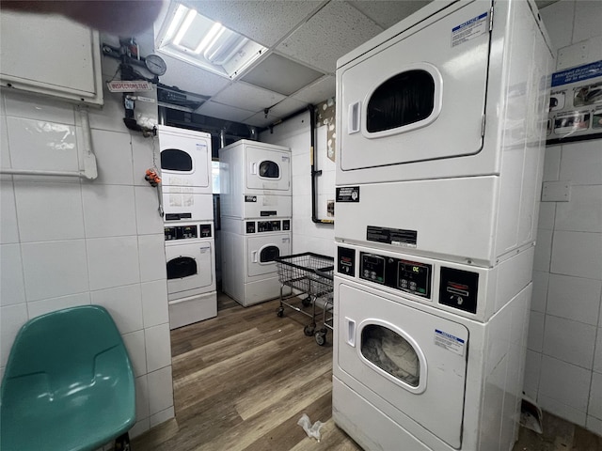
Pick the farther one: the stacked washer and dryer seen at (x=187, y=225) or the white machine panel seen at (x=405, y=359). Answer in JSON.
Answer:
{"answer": "stacked washer and dryer"}
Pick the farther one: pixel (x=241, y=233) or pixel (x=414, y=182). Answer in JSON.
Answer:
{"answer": "pixel (x=241, y=233)"}
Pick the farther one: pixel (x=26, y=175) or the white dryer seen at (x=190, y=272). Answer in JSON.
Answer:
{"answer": "white dryer seen at (x=190, y=272)"}
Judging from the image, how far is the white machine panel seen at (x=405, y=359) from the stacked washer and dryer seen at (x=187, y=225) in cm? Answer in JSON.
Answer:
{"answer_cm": 210}
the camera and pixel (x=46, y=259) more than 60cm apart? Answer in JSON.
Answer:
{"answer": true}
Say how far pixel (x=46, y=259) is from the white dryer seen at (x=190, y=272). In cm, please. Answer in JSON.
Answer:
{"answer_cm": 140}
